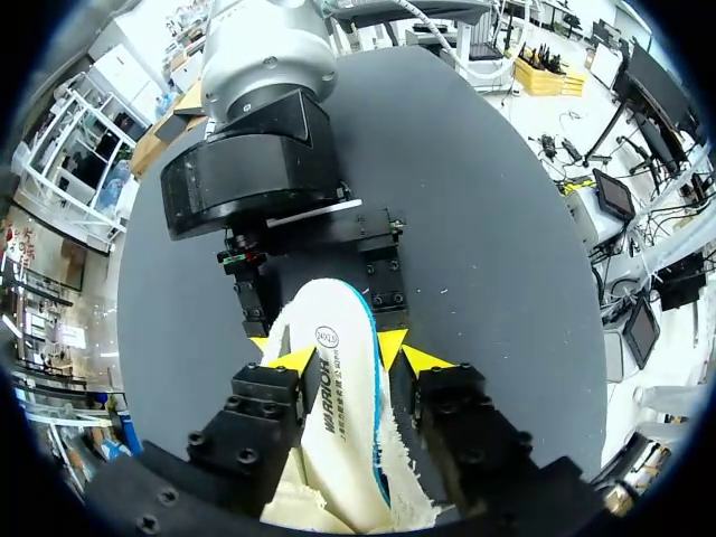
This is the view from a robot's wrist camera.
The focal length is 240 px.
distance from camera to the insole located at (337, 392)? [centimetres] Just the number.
11.5
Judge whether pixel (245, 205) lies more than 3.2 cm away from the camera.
yes
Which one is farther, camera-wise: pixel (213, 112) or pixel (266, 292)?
pixel (266, 292)
